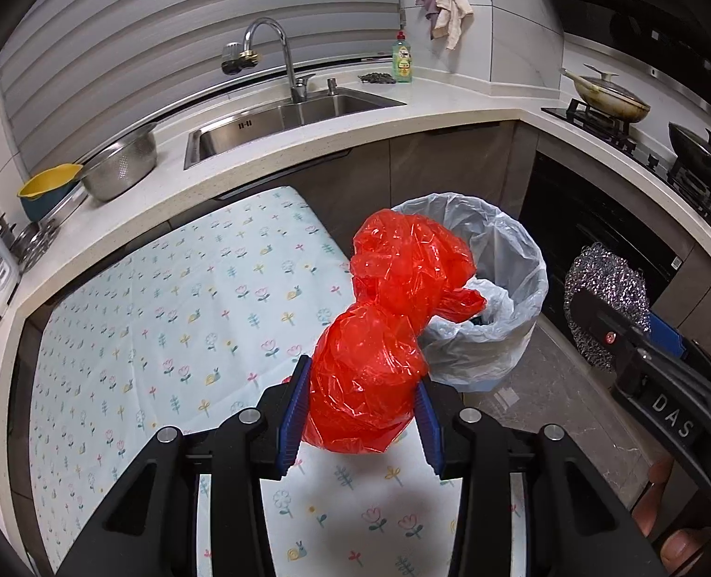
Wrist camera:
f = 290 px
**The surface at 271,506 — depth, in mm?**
It's roughly 184 mm from the lens.

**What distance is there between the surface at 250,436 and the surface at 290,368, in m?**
Estimated: 0.209 m.

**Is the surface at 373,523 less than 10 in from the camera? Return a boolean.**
true

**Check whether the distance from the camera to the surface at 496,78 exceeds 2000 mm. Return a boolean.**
false

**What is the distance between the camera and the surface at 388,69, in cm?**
The surface at 388,69 sits about 94.2 cm away.

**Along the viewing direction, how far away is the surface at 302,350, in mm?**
The surface at 302,350 sits about 282 mm away.

